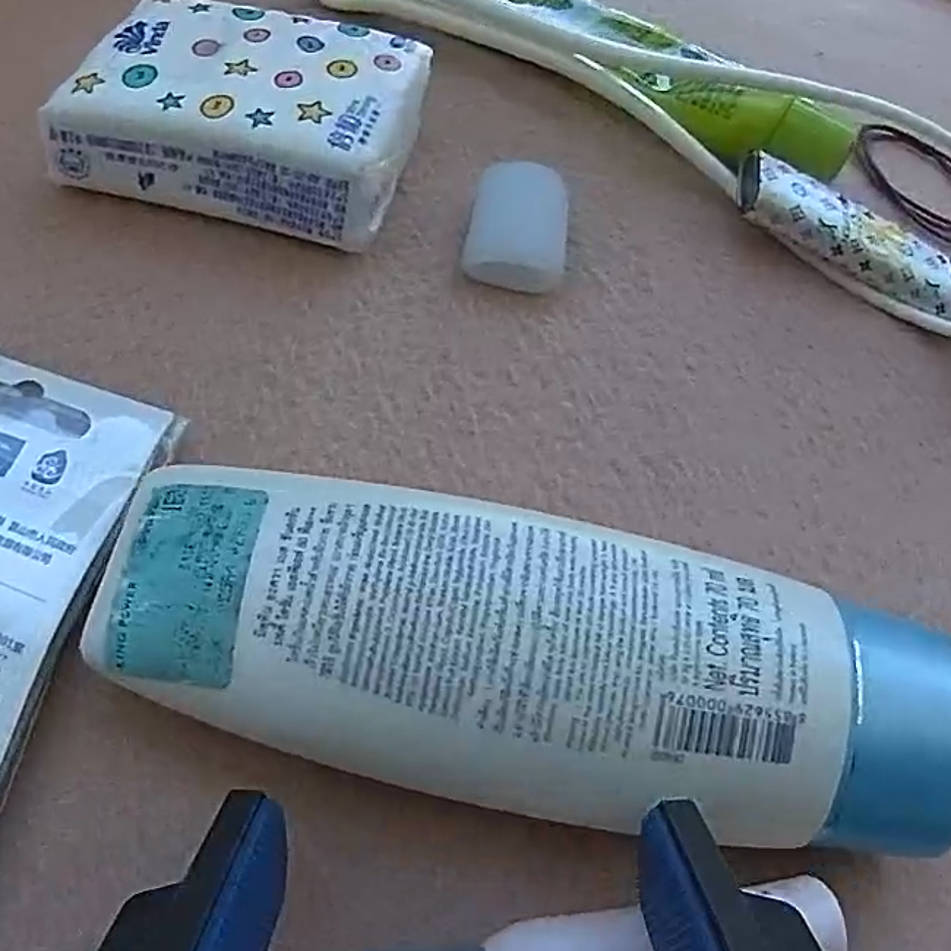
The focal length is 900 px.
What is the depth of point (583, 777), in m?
0.12
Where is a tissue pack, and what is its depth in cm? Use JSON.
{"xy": [236, 119], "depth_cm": 15.6}
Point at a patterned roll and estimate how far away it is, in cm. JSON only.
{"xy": [852, 239], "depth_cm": 20.0}
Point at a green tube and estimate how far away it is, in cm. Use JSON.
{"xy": [672, 95], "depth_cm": 21.1}
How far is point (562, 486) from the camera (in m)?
0.17
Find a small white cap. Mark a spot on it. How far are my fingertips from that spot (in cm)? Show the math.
Where the fingertips would meet: pixel (458, 810), depth ≈ 13.1 cm
Small white cap: pixel (515, 230), depth ≈ 18.0 cm
Ahead = object depth - fingertip depth = 18.0 - 13.1 = 4.9 cm
Right of the fingertips ≈ 1.2 cm
Down from the fingertips ≈ -10.7 cm
Total distance = sqrt(ahead^2 + right^2 + down^2) = sqrt(4.9^2 + 1.2^2 + (-10.7)^2) = 11.8 cm
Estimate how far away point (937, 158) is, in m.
0.25
